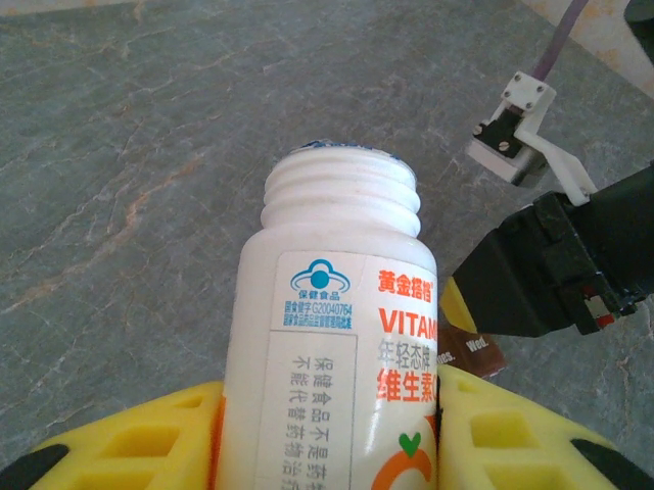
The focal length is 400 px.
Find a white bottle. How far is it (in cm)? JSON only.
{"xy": [330, 378], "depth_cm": 6.4}
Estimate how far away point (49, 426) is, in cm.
21.9
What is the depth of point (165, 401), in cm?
7.6
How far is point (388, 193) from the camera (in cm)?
8.0
